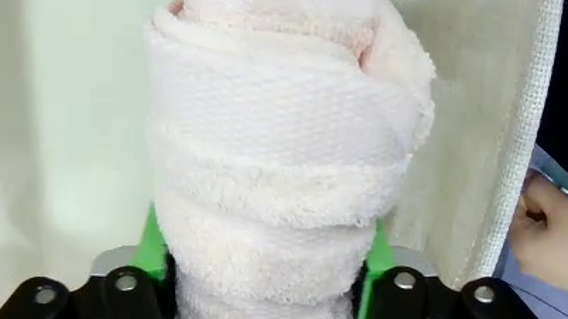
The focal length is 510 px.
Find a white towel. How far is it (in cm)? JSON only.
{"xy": [291, 112], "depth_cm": 9.5}
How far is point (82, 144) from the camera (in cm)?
22.5
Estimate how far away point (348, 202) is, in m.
0.104
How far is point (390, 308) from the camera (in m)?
0.096
